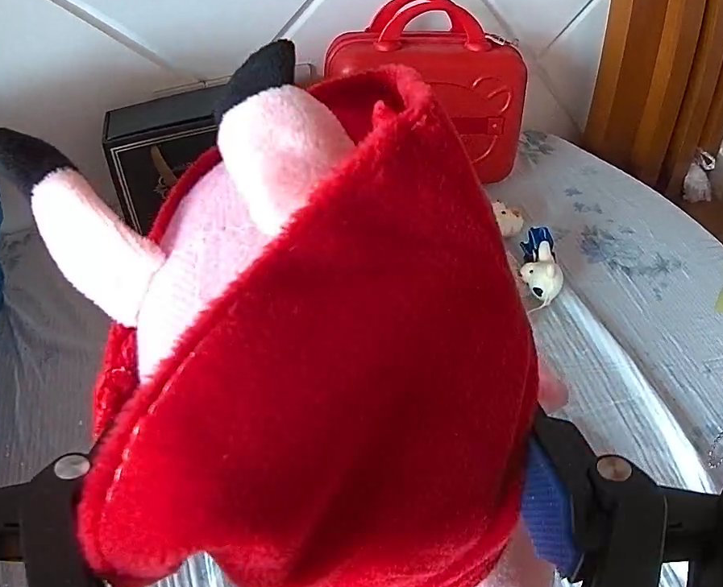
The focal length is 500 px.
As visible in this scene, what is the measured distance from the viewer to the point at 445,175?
0.083 meters

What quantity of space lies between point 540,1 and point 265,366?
37.54 inches

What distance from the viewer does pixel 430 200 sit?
0.081 metres

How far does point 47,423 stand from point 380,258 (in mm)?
549

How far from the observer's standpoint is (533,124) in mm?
964

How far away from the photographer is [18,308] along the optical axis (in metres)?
0.577

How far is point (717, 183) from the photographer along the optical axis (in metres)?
1.090

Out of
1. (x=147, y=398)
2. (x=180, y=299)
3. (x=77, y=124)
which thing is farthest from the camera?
(x=77, y=124)

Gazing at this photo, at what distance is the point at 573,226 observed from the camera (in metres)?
0.717

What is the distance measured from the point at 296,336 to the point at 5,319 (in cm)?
69.0

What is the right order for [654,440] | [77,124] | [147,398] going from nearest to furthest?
[147,398] < [654,440] < [77,124]

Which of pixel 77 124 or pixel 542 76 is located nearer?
pixel 77 124

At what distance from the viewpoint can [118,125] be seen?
22.83 inches

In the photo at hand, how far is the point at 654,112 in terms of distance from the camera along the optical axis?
876 millimetres

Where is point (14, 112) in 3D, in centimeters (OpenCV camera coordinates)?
(-52.6, -26.2, 57.8)

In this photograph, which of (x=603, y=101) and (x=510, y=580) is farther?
(x=603, y=101)

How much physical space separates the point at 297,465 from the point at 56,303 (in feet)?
2.162

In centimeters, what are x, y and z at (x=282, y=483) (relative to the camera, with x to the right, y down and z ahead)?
(-1.2, 3.0, 7.3)

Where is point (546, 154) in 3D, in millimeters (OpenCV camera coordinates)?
(354, -256, 865)

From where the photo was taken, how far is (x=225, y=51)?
65.5 centimetres

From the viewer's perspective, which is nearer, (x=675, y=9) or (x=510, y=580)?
(x=510, y=580)

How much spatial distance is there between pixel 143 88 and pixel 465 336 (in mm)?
725

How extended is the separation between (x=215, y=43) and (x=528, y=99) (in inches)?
24.66
